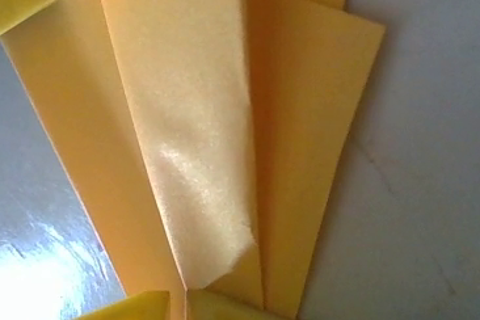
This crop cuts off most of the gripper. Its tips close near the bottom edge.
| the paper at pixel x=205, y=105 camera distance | 71 millimetres |
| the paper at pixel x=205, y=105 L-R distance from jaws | Right: 3 millimetres |
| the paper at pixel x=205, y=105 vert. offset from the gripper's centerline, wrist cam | Up: 44 millimetres |
